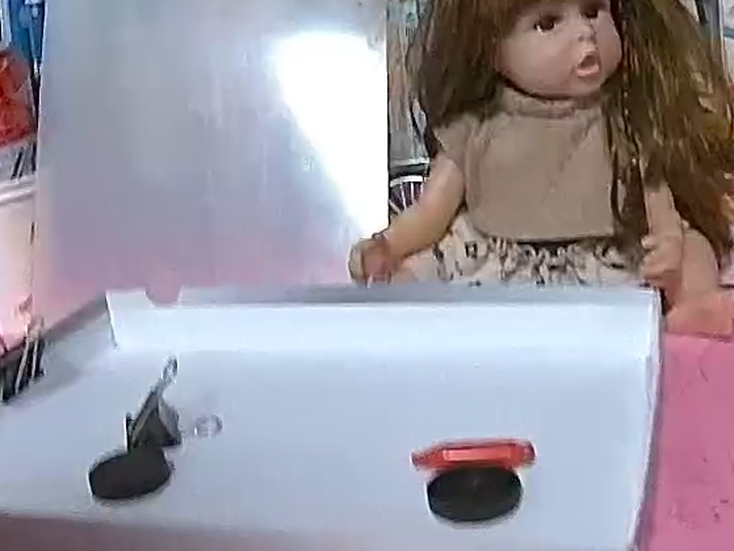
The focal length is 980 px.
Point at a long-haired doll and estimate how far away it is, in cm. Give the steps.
Pixel: (577, 109)
Opposite edges: (414, 89), (731, 136)
Apparent span = sqrt((731 - 414)^2 + (136 - 89)^2) = 320 px
Real span: about 17.8 cm
Distance = focal length * real span / apparent span = 980 * 17.8 / 320 = 54.5 cm
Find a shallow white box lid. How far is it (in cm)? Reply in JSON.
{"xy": [336, 430], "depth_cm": 40.9}
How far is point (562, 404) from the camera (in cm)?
41.9
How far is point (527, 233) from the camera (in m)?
0.54
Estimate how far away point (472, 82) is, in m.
0.50
